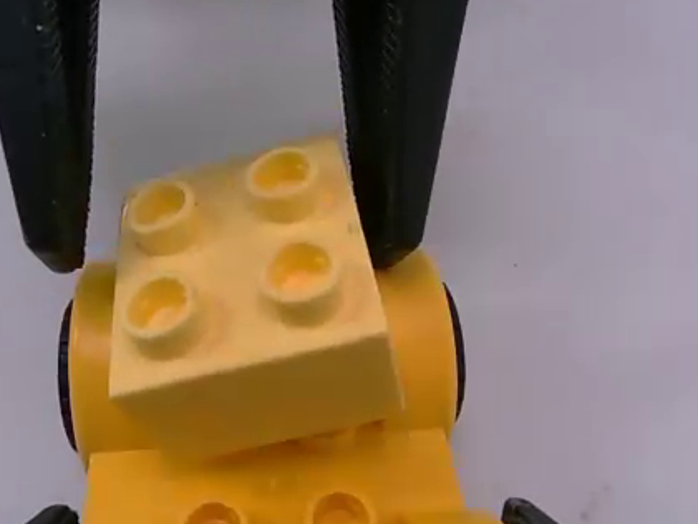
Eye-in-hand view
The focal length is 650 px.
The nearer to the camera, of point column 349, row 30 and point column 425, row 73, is point column 425, row 73.
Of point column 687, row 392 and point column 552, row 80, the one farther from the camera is point column 552, row 80.
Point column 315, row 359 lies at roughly 7.3 centimetres from the camera.
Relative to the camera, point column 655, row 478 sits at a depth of 11.5 centimetres.
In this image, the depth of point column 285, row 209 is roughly 8.5 centimetres.
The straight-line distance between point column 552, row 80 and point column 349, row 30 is 11.4 centimetres.
